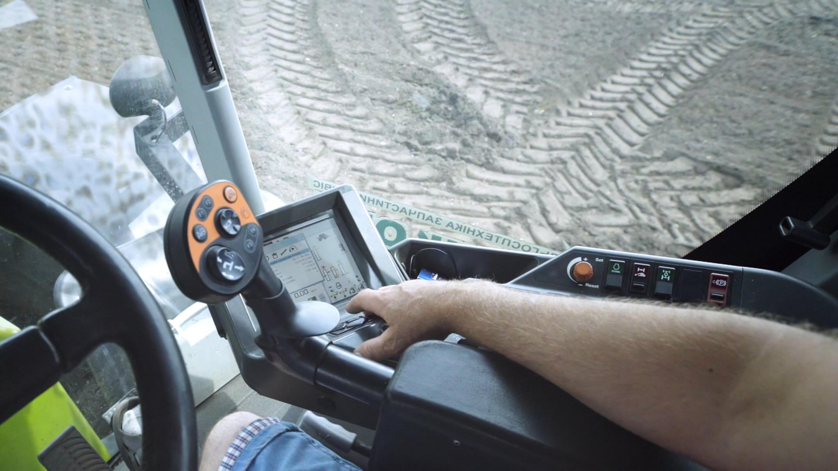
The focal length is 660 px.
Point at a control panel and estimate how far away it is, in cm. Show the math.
Position in the image: (636, 276)
Edge pixels: (512, 281), (740, 283)
Span in the image = √((740 − 512)² + (283 − 281)²) = 228 px
True span ≈ 33.8 cm
Distance from the camera = focal length × true span ÷ span in the image = 660 × 33.8 ÷ 228 = 97.8 cm
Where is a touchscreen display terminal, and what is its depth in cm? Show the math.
Position in the image: (315, 263)
Edge pixels: (270, 240), (363, 288)
Span in the image = √((363 − 270)² + (288 − 240)²) = 105 px
True span ≈ 16.1 cm
Distance from the camera = focal length × true span ÷ span in the image = 660 × 16.1 ÷ 105 = 101.2 cm
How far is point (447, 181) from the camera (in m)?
1.33
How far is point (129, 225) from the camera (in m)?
1.10
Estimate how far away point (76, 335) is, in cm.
60.7
